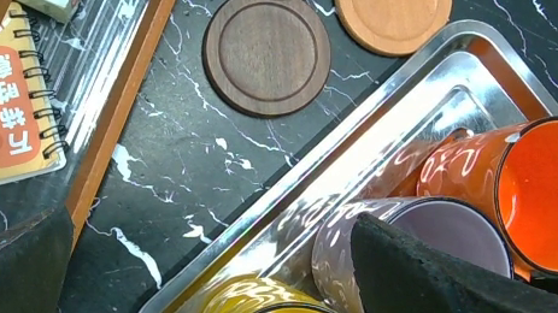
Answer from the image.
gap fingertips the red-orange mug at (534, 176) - 277 mm.
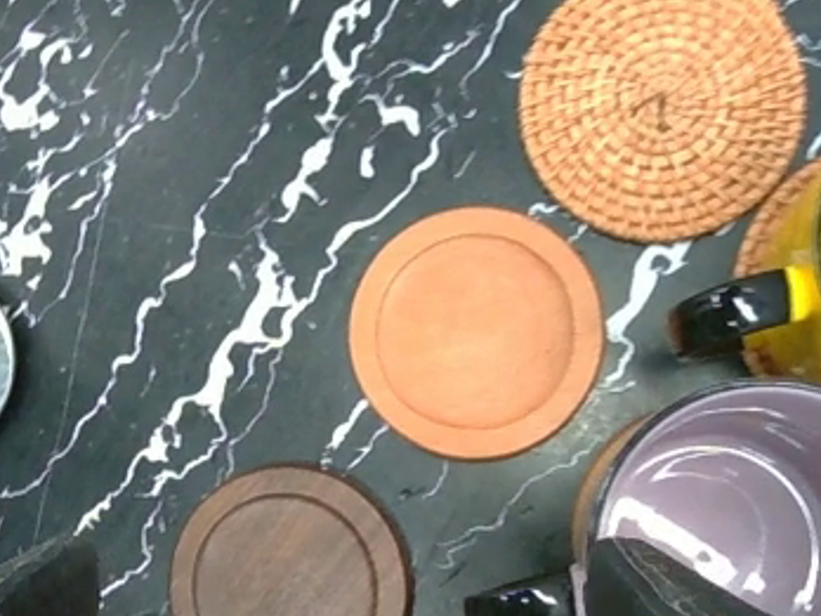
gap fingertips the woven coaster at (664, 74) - 248 mm.
